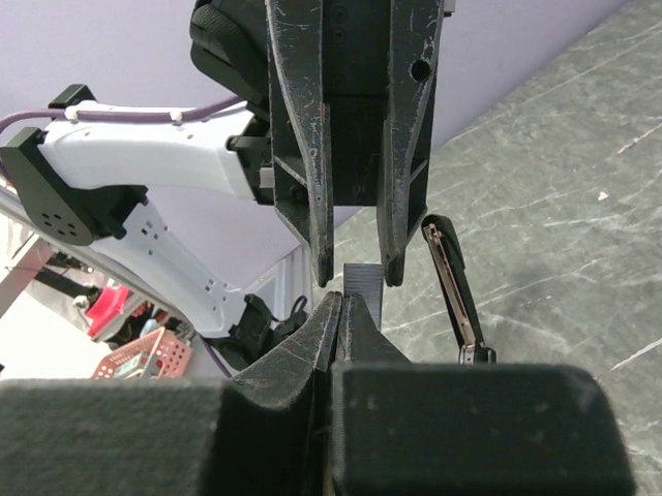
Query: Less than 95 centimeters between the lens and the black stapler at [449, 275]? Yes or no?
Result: Yes
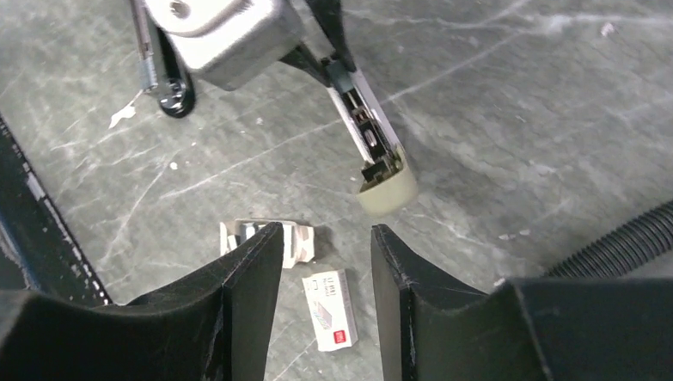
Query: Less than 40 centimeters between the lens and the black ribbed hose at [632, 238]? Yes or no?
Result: Yes
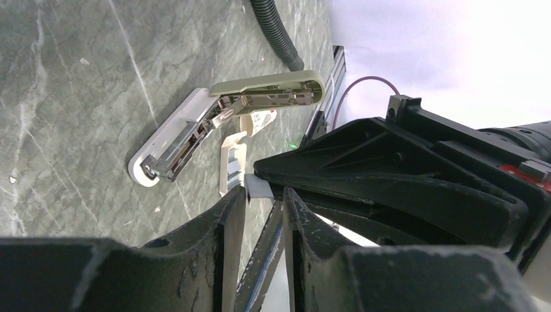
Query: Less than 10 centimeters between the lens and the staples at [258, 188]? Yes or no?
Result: No
